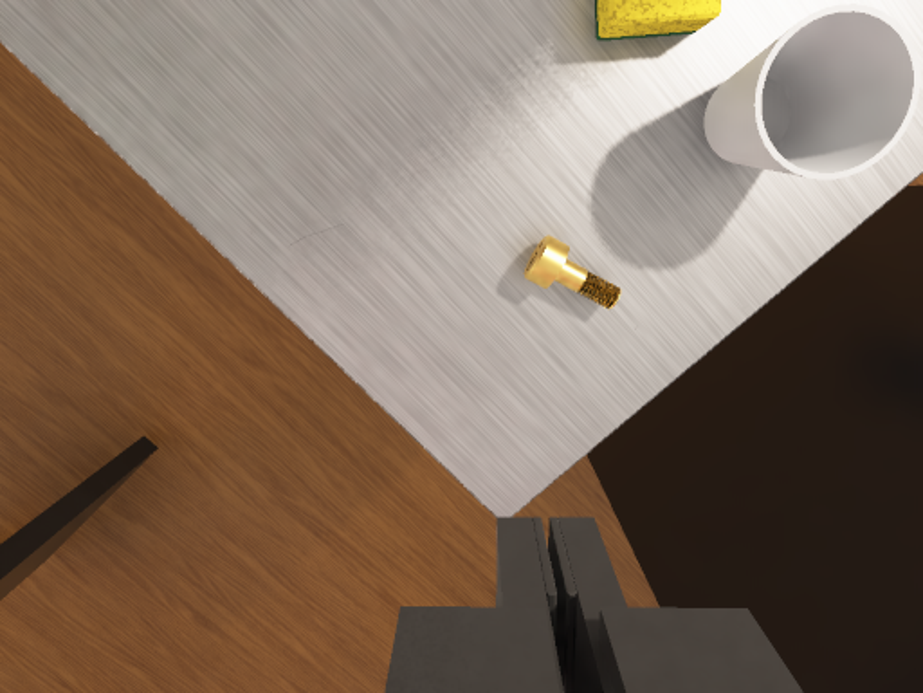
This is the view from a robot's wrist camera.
1. How far do I need to slide sideways to line up with the cup at [819, 96]? (Unit: inches) Positive means right.
7.2
2. How far do I need to slide sideways to line up with the point at [193, 71]? (Unit: inches) Positive means right.
-7.1
3. How far do I need to slide sideways to line up with the bolt at [568, 273]? (Unit: inches) Use signs: + is right.
1.9
4. How far do I need to slide sideways to line up with the point at [599, 363]? (Unit: inches) Positive means right.
3.0
5. How far do I need to slide sideways to line up with the point at [462, 150]? (Unit: inches) Use signs: + is right.
-0.7
